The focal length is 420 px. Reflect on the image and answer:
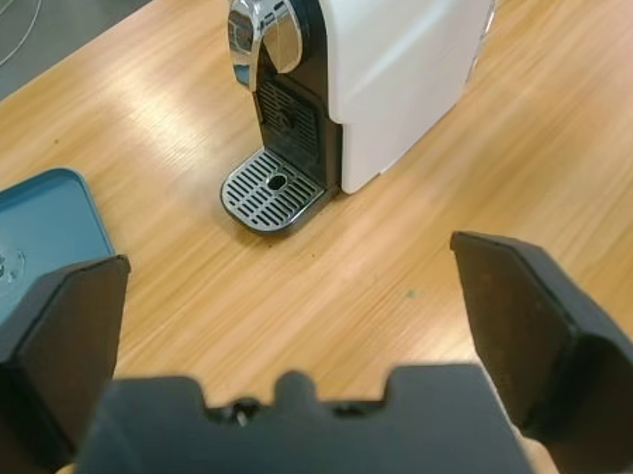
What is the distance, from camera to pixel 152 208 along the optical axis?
1.379ft

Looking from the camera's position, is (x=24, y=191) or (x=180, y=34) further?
(x=180, y=34)

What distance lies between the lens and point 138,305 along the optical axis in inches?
14.42

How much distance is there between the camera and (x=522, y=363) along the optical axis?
8.5cm

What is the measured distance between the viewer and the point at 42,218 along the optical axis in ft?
1.366

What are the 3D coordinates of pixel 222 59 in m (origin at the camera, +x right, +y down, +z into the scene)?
(-0.114, -0.213, 0.528)

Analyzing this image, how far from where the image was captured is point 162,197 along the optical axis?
0.427 meters

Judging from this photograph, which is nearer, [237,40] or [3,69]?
[237,40]

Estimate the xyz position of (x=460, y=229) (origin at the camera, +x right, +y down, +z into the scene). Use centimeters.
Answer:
(13.1, -0.5, 39.5)

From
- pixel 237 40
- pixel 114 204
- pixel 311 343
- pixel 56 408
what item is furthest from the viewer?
pixel 114 204

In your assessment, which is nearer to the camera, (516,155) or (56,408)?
(56,408)

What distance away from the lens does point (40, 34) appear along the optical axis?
183.1cm

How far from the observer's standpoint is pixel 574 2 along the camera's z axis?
0.550m

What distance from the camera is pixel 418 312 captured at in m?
0.355

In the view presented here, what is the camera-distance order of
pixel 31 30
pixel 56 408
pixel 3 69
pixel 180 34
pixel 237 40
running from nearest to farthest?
1. pixel 56 408
2. pixel 237 40
3. pixel 180 34
4. pixel 3 69
5. pixel 31 30

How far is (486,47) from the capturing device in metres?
0.517

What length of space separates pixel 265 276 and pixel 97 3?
2.097m

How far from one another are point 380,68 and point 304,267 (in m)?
0.169

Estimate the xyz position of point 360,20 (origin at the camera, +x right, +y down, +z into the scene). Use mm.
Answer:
(25, -127, 267)

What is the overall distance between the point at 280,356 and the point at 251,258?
99 millimetres

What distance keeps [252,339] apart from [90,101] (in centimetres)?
36.3

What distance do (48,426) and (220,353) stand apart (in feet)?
0.911

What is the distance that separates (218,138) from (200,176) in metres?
0.053
